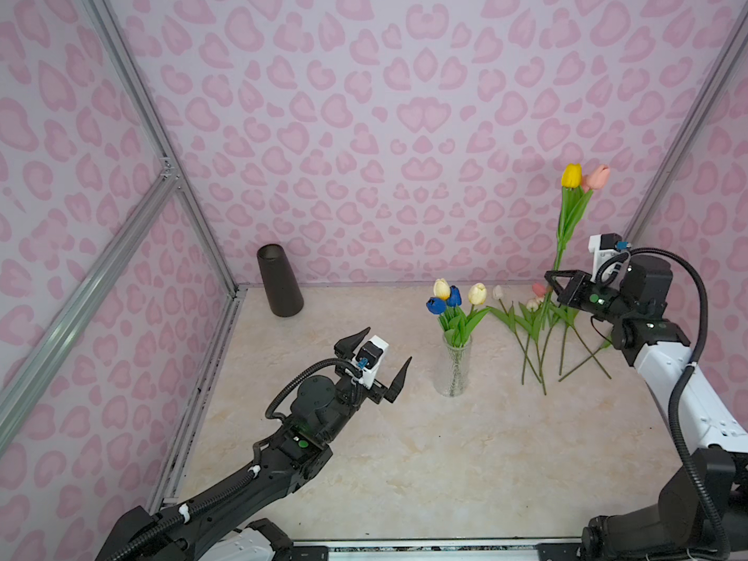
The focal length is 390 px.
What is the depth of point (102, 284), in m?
0.698
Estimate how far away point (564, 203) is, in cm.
76.5
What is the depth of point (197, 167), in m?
0.955
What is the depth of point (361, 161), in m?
0.963
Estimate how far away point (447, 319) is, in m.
0.835
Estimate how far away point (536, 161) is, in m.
0.975
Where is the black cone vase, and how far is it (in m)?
(286, 299), 1.119 m
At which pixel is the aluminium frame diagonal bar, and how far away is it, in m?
(167, 186), 0.886 m
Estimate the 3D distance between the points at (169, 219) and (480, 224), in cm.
79.8
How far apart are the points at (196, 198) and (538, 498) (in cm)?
108.1
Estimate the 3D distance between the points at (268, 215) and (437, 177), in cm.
46.3
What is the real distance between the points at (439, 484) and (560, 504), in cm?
25.5
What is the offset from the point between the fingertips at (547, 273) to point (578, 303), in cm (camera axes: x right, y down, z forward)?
2.8, 6.4, -7.9
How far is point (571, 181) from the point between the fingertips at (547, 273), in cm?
18.0
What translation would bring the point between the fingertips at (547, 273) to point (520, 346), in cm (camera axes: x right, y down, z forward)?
3.0, 16.8, 27.1
